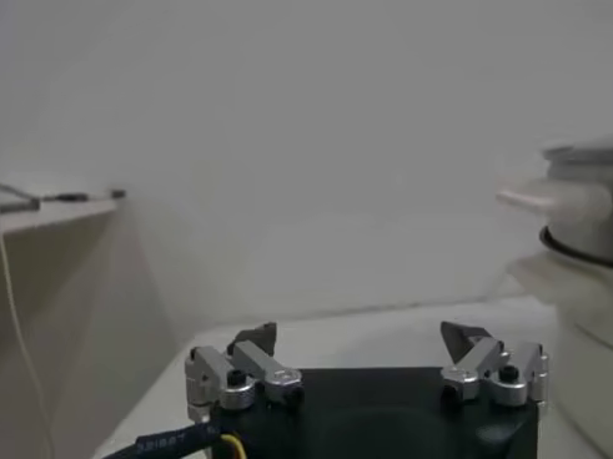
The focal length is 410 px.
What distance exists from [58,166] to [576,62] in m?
0.75

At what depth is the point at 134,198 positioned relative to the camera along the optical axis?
2.053 feet

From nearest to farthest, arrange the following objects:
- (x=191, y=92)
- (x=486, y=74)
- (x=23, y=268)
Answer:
1. (x=486, y=74)
2. (x=191, y=92)
3. (x=23, y=268)

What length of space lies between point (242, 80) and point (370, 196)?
0.24 metres

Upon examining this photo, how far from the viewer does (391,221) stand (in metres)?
0.59

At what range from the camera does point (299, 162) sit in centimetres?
59.5

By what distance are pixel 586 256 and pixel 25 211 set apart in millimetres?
524

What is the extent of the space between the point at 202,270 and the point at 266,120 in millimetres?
242

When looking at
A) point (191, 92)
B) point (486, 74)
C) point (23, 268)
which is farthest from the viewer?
point (23, 268)

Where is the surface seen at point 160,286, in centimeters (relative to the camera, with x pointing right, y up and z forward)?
(-22.1, -8.7, 64.2)

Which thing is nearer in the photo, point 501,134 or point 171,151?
point 501,134

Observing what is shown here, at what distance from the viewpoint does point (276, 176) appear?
1.971ft

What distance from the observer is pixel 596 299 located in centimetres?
24.8

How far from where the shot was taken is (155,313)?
650 millimetres

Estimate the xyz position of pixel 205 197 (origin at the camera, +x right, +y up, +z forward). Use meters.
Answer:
(-0.147, 0.047, 0.615)

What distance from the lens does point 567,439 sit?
29.6 cm

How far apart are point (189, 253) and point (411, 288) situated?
33.8cm

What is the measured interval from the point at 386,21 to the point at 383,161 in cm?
18.8

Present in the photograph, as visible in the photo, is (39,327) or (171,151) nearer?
(171,151)

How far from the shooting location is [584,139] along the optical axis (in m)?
0.55

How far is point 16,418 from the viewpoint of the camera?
0.69 metres

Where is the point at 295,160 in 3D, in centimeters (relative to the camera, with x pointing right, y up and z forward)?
(-1.5, 9.9, 59.5)
